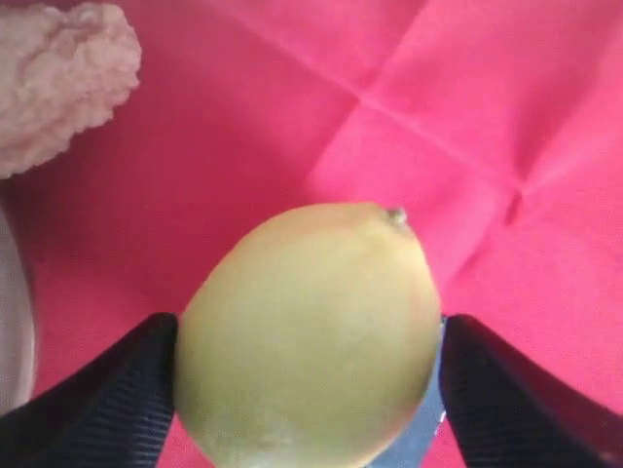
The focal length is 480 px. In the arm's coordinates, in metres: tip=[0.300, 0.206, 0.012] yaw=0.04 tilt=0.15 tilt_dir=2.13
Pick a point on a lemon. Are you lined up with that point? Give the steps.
Lemon: pixel (311, 332)
Going straight down, the gripper lands at: (315, 350)
Error right in the image ≈ 0.000 m
Error up in the image ≈ 0.015 m
Image right, in the arm's axes = (cos(yaw), sin(yaw)) = (cos(0.04), sin(0.04)) = (0.999, 0.040)
Image up, in the arm's axes = (-sin(yaw), cos(yaw)) = (-0.040, 0.999)
Move = error right * image right + error up * image up = 0.000 * (0.999, 0.040) + 0.015 * (-0.040, 0.999) = (-0.001, 0.015) m
Goal = tip + move = (0.300, 0.206) + (-0.001, 0.015) = (0.299, 0.221) m
Length of the move = sqrt((-0.001)^2 + 0.015^2) = 0.015 m
Lined up (within 0.02 m)? 0.015 < 0.02, so yes
